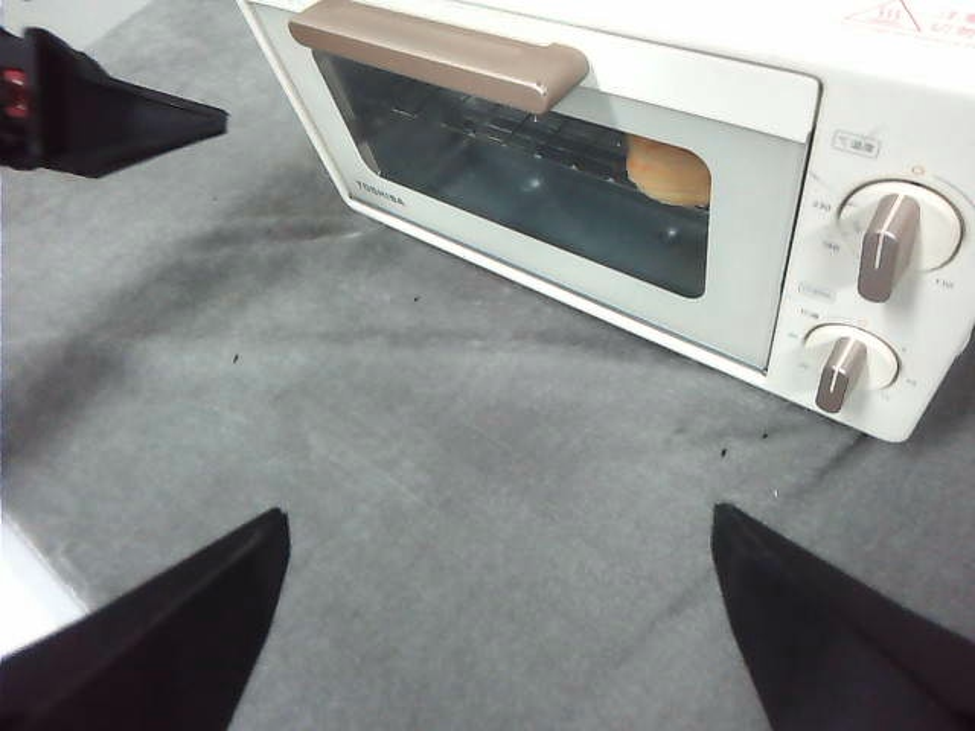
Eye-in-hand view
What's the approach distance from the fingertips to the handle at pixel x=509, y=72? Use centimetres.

16.0

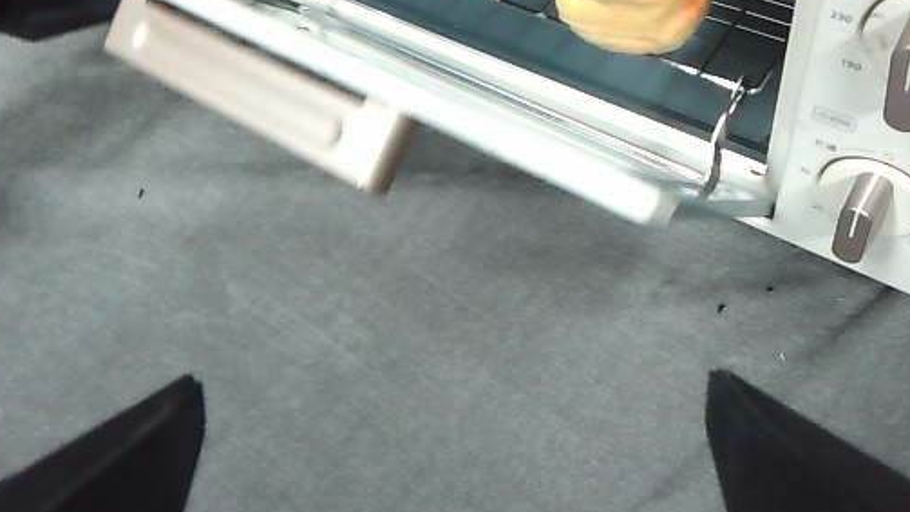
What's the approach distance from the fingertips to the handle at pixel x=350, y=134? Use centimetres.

13.5

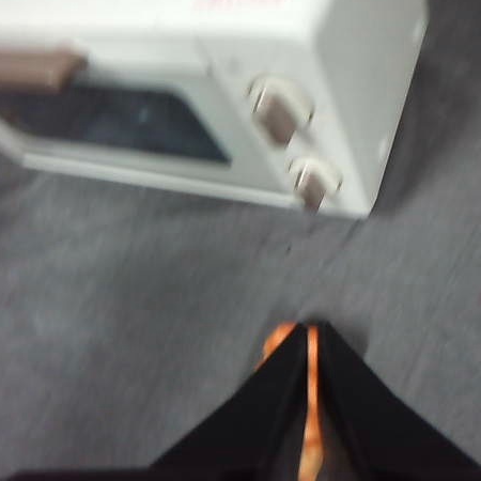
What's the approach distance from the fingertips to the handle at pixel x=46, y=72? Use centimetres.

17.3

